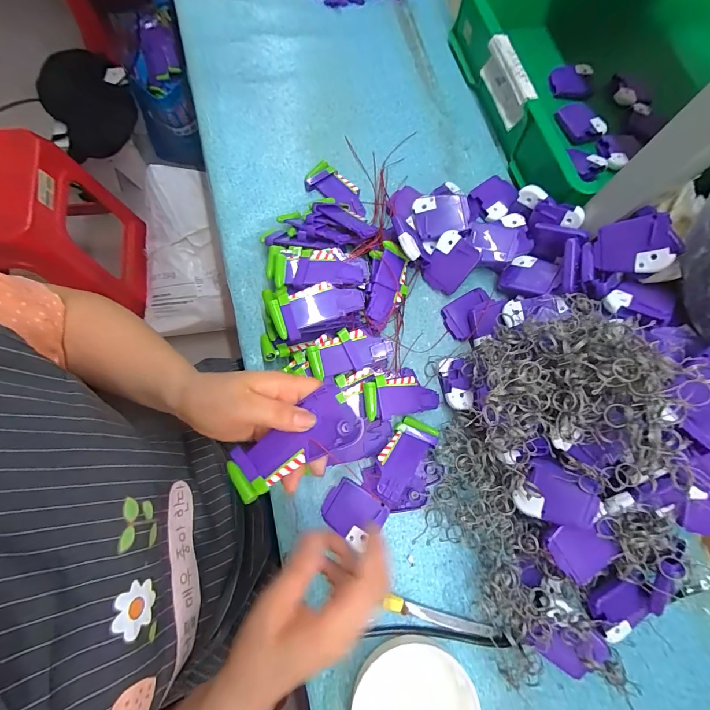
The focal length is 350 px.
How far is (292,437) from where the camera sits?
0.289 meters

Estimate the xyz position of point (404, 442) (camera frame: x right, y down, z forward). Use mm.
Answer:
(51, 89, 358)

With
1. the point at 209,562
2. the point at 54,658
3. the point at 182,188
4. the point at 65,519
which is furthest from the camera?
the point at 182,188

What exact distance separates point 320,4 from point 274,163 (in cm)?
29.5

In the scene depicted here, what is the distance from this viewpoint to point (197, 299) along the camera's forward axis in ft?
3.193

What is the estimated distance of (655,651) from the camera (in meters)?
0.337

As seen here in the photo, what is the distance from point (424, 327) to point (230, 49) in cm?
48.8

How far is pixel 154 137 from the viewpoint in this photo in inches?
47.43

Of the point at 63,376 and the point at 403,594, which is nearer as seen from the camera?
the point at 63,376

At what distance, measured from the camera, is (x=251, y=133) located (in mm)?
469

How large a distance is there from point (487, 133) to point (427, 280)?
0.797 feet

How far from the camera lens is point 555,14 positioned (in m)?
0.517

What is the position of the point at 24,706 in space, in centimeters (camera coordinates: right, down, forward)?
(-16.4, 17.4, 17.4)

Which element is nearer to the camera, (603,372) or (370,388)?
(603,372)

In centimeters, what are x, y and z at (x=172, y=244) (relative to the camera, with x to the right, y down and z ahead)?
(-51.5, -31.2, 98.5)

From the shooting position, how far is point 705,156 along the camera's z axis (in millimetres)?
282

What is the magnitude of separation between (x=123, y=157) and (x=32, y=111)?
0.240 metres

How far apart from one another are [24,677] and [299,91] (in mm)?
625

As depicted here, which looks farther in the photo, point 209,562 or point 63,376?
point 209,562

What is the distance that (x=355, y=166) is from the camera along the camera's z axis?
45.8cm

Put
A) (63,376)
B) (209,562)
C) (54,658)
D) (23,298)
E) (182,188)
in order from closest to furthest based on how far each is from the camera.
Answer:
(54,658), (63,376), (23,298), (209,562), (182,188)

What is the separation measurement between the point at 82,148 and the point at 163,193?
0.510 meters

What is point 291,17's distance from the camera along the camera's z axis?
1.727 ft
